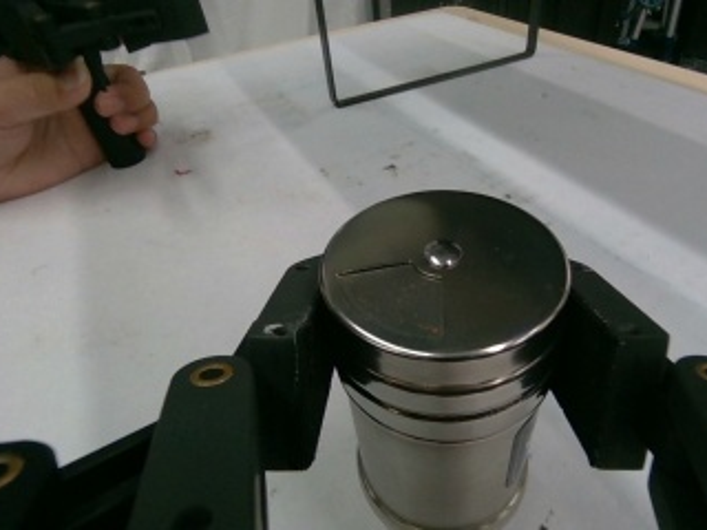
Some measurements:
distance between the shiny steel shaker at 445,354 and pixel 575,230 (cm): 19.4
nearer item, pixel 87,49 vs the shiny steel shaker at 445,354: shiny steel shaker at 445,354
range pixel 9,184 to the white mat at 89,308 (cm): 13.7
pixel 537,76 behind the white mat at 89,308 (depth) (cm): 16.4
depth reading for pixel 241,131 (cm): 36.4
